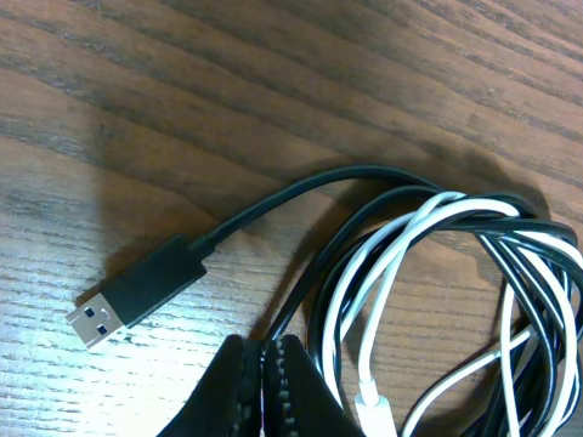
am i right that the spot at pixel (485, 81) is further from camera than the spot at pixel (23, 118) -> Yes
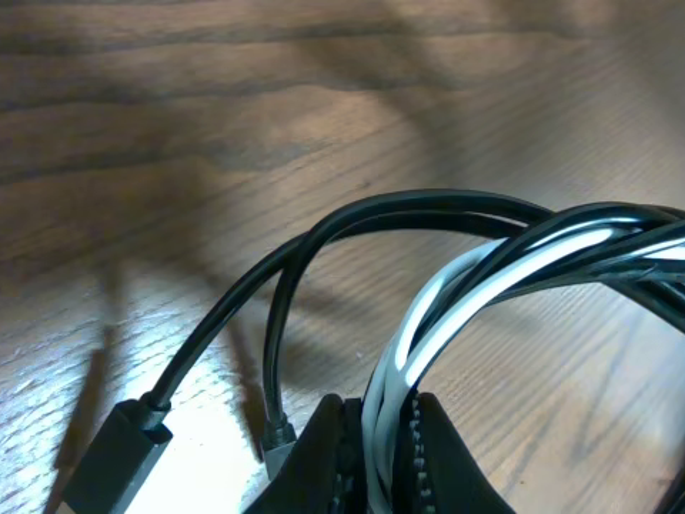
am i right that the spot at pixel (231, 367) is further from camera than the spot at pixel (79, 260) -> Yes
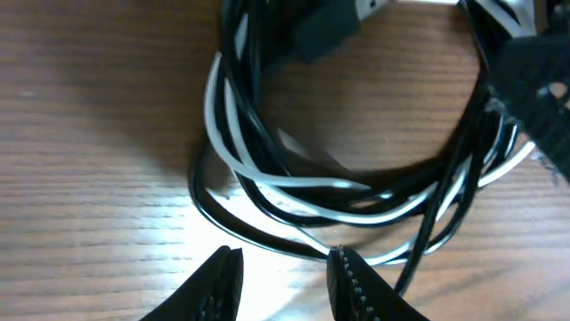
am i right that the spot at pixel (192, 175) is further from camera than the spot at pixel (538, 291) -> No
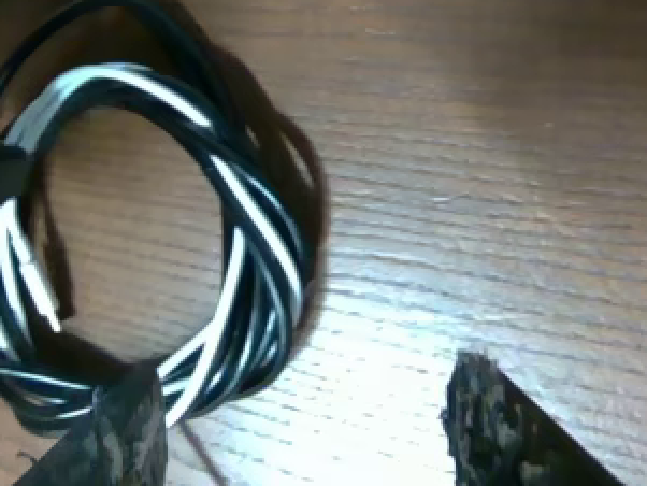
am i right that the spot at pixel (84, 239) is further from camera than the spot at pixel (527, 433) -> Yes
